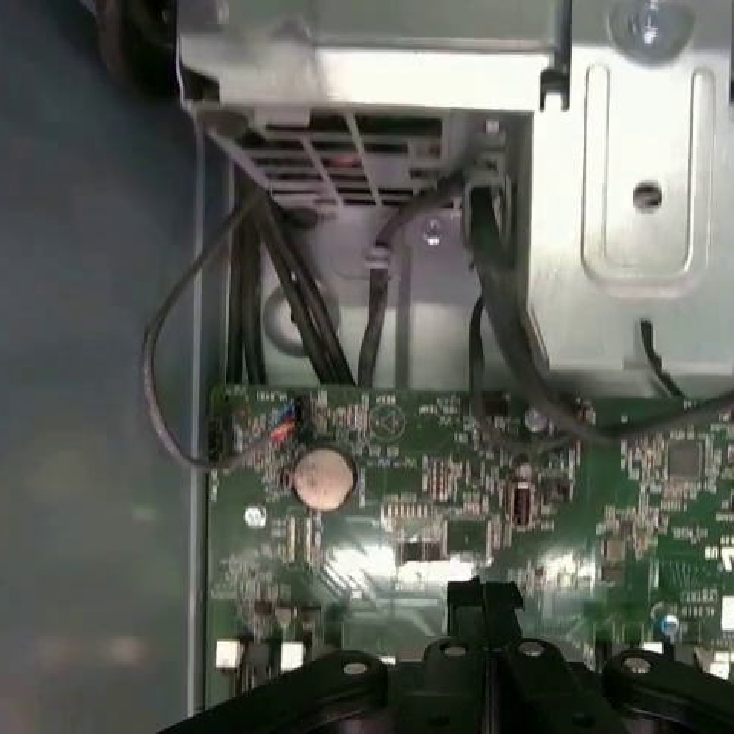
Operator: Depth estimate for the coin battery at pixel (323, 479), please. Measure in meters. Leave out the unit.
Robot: 0.201
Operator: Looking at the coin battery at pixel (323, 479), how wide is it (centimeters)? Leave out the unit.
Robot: 2.0
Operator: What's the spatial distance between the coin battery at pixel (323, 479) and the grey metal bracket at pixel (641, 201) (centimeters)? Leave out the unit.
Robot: 13.2
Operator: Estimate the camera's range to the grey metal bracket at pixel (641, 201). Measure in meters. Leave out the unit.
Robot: 0.126
